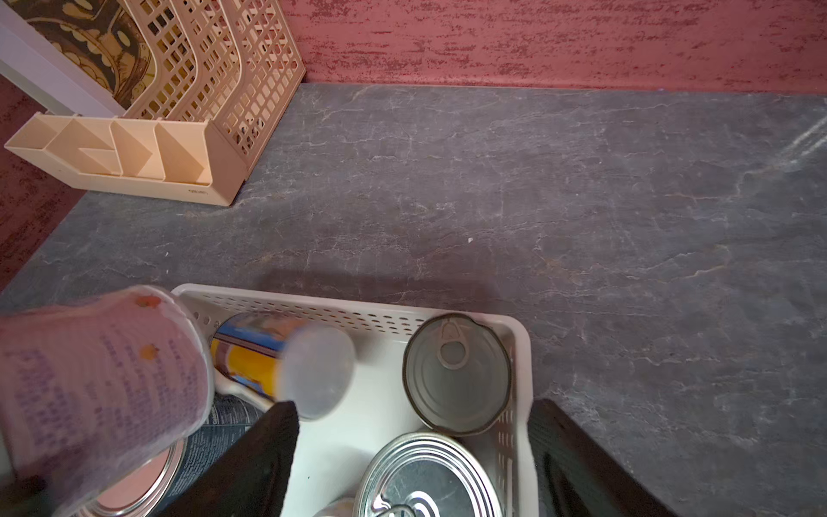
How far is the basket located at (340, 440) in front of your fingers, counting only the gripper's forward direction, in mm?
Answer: 114 mm
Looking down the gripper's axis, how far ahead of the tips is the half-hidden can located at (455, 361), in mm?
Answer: 86 mm
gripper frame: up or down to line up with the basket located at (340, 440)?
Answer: down
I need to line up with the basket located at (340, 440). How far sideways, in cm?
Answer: 6.8 cm to the left
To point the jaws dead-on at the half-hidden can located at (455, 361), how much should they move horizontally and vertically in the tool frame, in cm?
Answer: 3.1 cm to the right, 6.4 cm down
